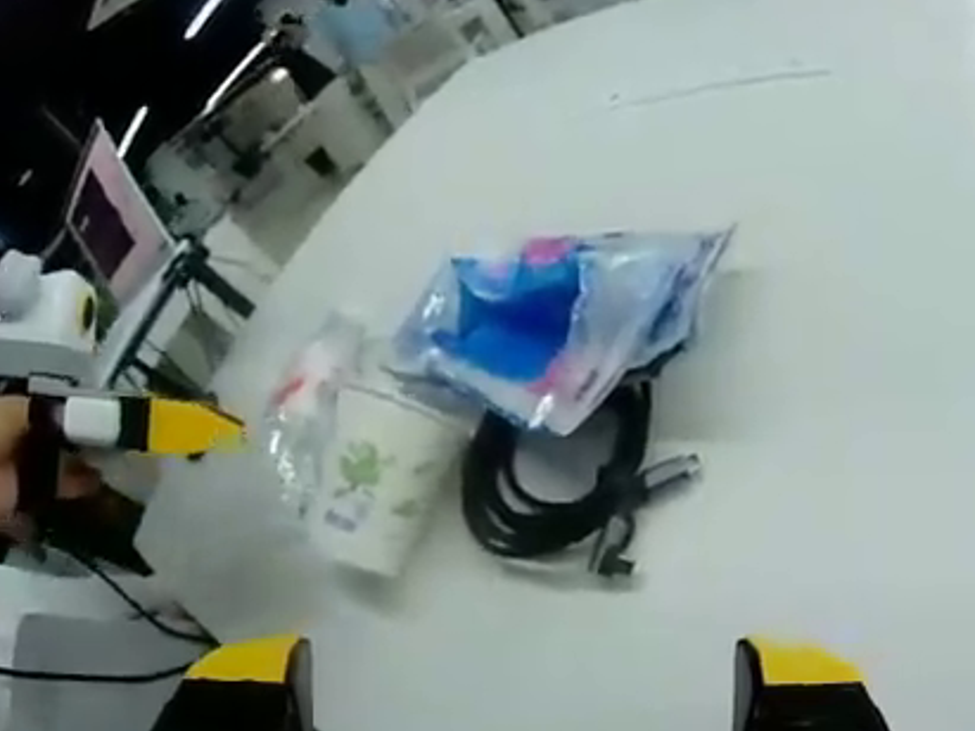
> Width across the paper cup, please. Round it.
Width-wise, the paper cup comes in at 6 cm.
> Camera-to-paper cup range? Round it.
The photo places the paper cup at a depth of 23 cm.
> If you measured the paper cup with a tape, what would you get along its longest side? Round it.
In real life, the paper cup is about 8 cm long.
